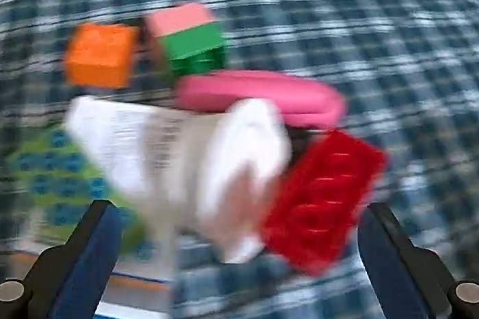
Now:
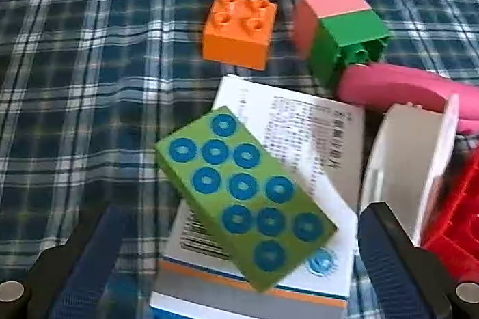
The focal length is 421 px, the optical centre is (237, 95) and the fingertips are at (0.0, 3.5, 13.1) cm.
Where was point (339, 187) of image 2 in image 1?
[165, 185]
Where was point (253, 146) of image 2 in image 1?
[81, 154]
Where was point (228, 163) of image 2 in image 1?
[58, 170]
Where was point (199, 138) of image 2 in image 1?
[39, 151]
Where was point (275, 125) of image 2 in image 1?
[112, 135]
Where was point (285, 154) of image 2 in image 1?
[117, 159]
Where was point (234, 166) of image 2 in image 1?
[63, 171]
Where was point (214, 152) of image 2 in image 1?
[48, 162]
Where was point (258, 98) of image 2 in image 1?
[103, 113]
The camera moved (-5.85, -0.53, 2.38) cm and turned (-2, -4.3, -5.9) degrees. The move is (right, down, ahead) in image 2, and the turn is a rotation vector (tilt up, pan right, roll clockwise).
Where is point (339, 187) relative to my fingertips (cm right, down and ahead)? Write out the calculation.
In image 1: (165, 185)
Lens distortion: small
Corrected for the turn = (165, 185) rotated by (2, 4.3, 5.9) degrees = (190, 163)
Disparity in x = 190 − 339 = -149 px
Pixels from centre = 190 − 237 = -47 px
Depth = (focal length × move right − pixels from centre × move ahead) ÷ disparity = (421 × (-5.85) − (-47) × 2.38) ÷ (-149) = (-2462.85 − (-111.86)) ÷ (-149) = -2350.99 ÷ (-149) = 15.8 cm
Right of the camera ≈ 4.0 cm
Down from the camera ≈ 3.6 cm
From the fingertips = (right, down, depth) − fingertips = (4.0, 3.6, 15.8) − (0.0, 3.5, 13.1) = (4.0, 0.1, 2.7) cm
Between the fingers? no
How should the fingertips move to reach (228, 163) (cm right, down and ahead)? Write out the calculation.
In image 1: (58, 170)
Lens distortion: too large to triangulate
Depth by eye ≈ 13.7 cm
Right of the camera = (x − centre x) × depth ÷ focal length = (228 − 237) × 13.7 ÷ 421 = -0.3 cm
Down from the camera = (y − centre y) × depth ÷ focal length = (163 − 95) × 13.7 ÷ 421 = 2.2 cm
From the fingertips = (right, down, depth) − fingertips = (-0.3, 2.2, 13.7) − (0.0, 3.5, 13.1) = (-0.3, -1.3, 0.6) cm
Between the fingers? maybe
